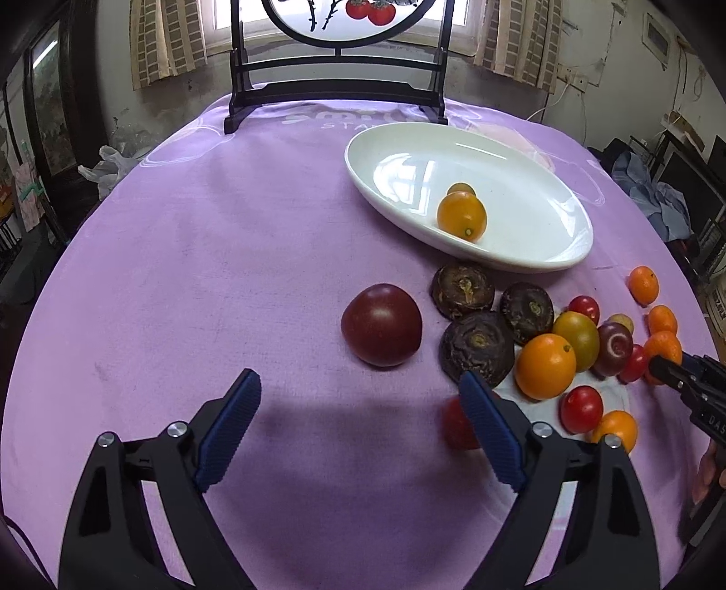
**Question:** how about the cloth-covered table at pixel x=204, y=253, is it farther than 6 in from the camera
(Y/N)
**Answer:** Y

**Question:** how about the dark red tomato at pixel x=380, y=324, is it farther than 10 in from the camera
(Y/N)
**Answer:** N

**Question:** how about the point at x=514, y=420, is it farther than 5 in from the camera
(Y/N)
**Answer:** N

